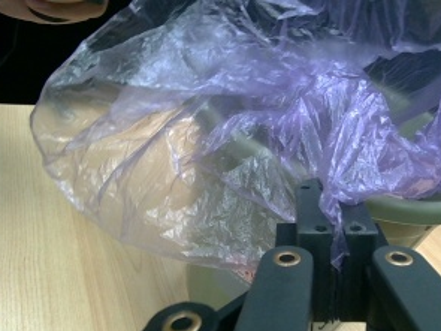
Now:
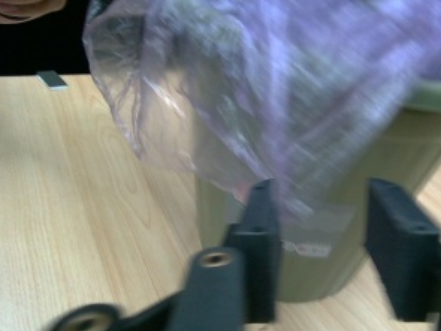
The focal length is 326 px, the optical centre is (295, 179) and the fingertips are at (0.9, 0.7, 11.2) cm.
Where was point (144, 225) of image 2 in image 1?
[135, 269]
